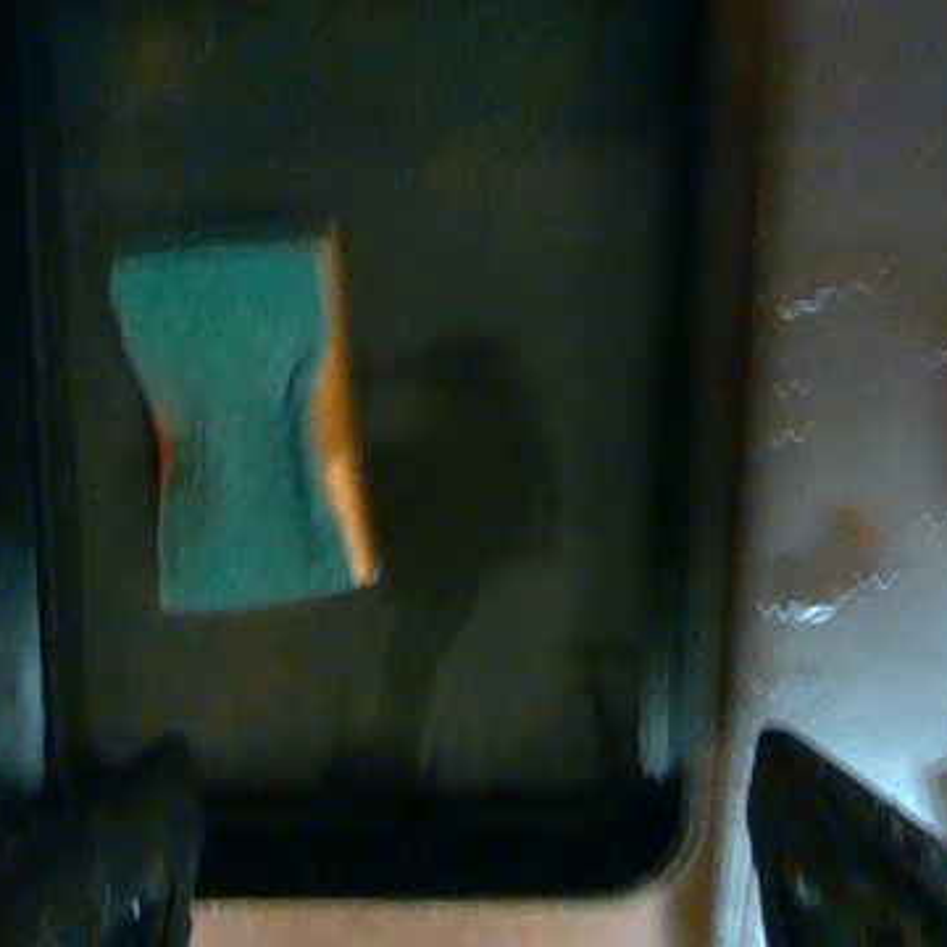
If the robot grabbed at the view's centre and missed the sponge, which way should the next attempt move, left or right?
=> Left
Suppose the picture is rotated 270 degrees clockwise. Is the sponge then in the top or bottom half?
=> Bottom
